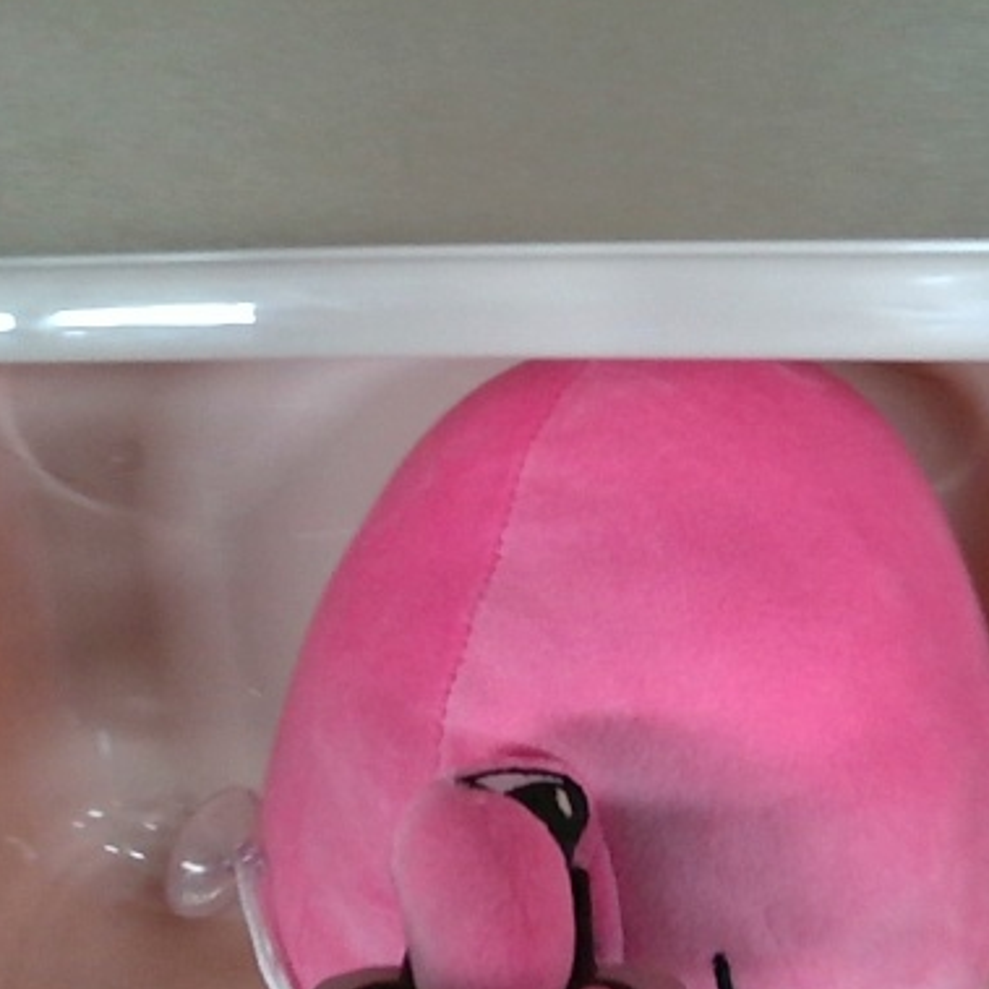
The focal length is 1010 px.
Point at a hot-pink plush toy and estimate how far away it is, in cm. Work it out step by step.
Pixel: (671, 588)
Endpoints: (264, 834), (988, 642)
Apparent span = √((988 − 264)² + (834 − 642)²) = 749 px
True span ≈ 13.5 cm
Distance from the camera = focal length × true span / apparent span = 1010 × 13.5 / 749 = 18.2 cm
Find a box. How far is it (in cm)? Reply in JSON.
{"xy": [53, 497], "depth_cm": 28.5}
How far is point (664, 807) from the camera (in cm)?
15.7
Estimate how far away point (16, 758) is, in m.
0.30
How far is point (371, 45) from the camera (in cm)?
24.2
